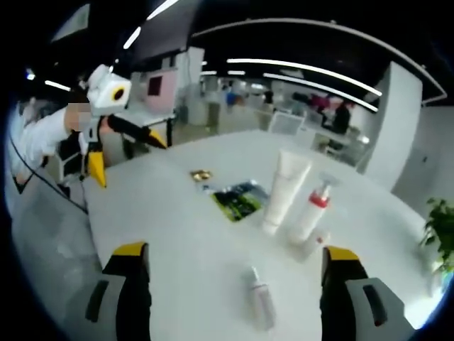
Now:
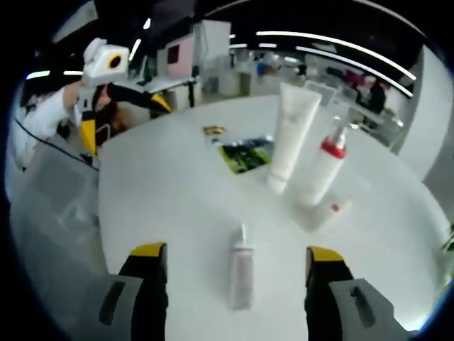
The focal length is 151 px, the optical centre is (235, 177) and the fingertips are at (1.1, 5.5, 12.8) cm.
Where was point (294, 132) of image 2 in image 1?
[288, 189]
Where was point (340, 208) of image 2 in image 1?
[323, 240]
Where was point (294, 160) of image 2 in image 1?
[286, 209]
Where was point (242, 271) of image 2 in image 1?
[264, 302]
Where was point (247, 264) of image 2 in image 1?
[266, 297]
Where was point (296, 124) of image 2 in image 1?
[290, 183]
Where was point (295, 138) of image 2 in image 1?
[288, 193]
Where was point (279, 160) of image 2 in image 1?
[273, 210]
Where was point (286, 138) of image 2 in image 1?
[280, 193]
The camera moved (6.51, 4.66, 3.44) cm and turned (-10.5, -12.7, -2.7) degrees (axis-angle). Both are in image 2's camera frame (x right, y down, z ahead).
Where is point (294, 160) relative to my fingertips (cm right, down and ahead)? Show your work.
Match in image 1: (286, 209)
Lens distortion: small
With the camera's turn undone = (286, 209) rotated by (10.5, 12.7, 2.7) degrees = (324, 186)
Parallax in x = 324 − 294 = 30 px
Pixels from centre = 324 − 235 = 89 px
Depth = (focal length × move right − pixels from centre × move ahead) / parallax = (151 × 6.51 − 89 × 3.44) / 30 = (983.01 − 306.16) / 30 = 676.85 / 30 = 22.6 cm
Right of the camera ≈ 9.3 cm
Down from the camera ≈ -2.8 cm
Offset = (right, down, depth) − fingertips = (9.3, -2.8, 22.6) − (1.1, 5.5, 12.8) = (8.2, -8.3, 9.8) cm
Between the fingers? no
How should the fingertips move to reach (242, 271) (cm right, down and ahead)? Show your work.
Match in image 1: (264, 302)
Lens distortion: too large to triangulate
Depth ≈ 15.3 cm
Right of the camera ≈ 0.8 cm
Down from the camera ≈ 11.0 cm
Offset = (right, down, depth) − fingertips = (0.8, 11.0, 15.3) − (1.1, 5.5, 12.8) = (-0.3, 5.5, 2.5) cm
Between the fingers? no
